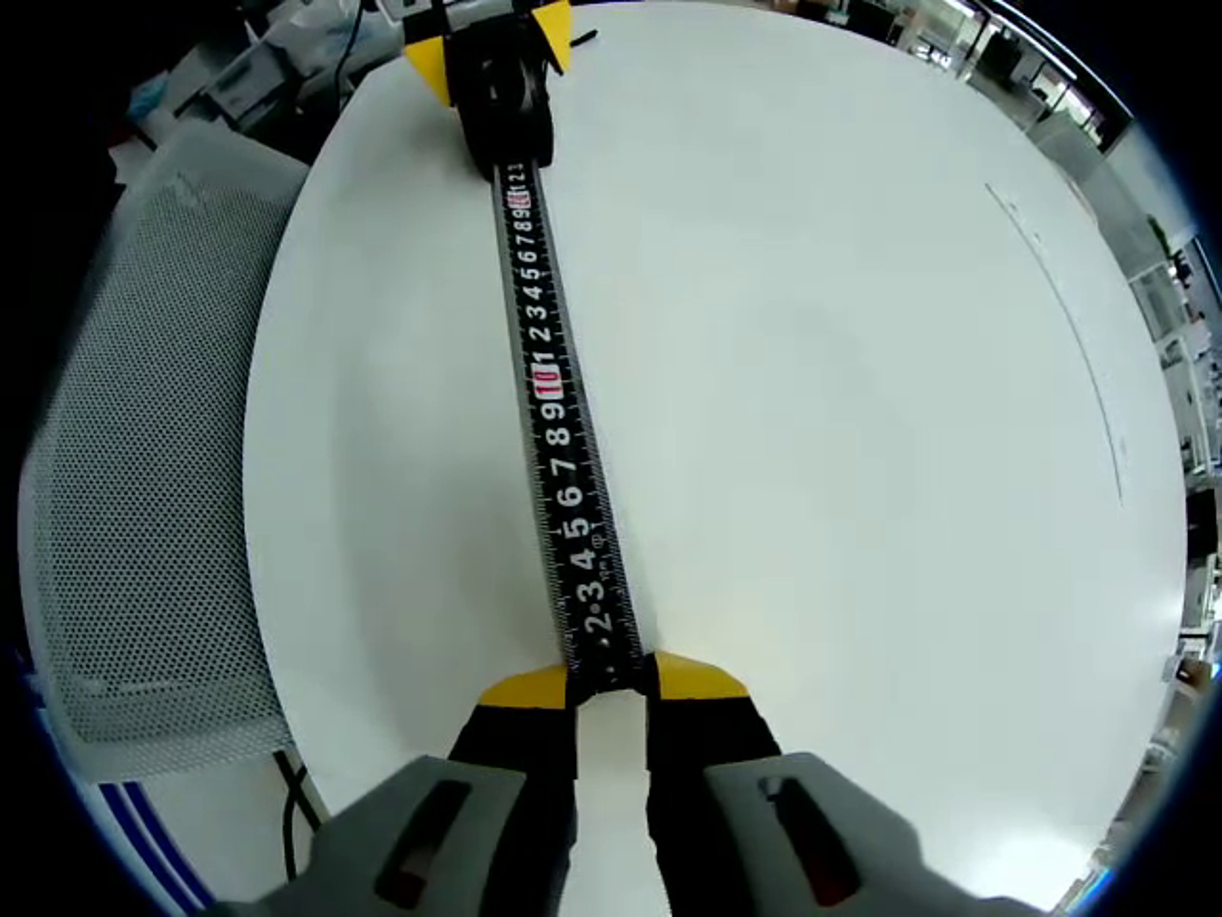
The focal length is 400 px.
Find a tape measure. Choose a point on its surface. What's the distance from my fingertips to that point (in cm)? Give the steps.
Where the fingertips would meet: pixel (628, 658), depth ≈ 12.5 cm
Tape measure: pixel (575, 520), depth ≈ 12.2 cm
Ahead = object depth − fingertip depth = 12.2 − 12.5 = -0.3 cm
Right of the fingertips ≈ -1.7 cm
Down from the fingertips ≈ -4.8 cm
Straight-line distance = √(ahead² + right² + down²) = √((-0.3)² + (-1.7)² + (-4.8)²) = 5.1 cm
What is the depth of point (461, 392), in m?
0.14
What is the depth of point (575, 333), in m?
0.15
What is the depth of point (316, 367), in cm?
15.1
